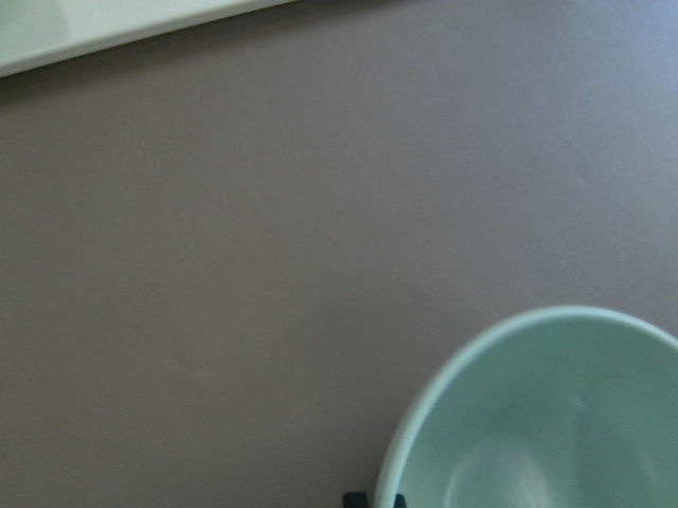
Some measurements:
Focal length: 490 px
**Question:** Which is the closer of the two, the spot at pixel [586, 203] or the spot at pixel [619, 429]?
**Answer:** The spot at pixel [619, 429].

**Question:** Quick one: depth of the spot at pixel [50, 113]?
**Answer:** 20.5 centimeters.

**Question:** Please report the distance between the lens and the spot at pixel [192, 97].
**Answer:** 21.5 centimeters.

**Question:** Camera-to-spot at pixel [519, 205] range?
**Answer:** 22.4 centimeters.

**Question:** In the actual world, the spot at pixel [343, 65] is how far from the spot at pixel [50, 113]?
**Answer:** 12.9 centimeters.

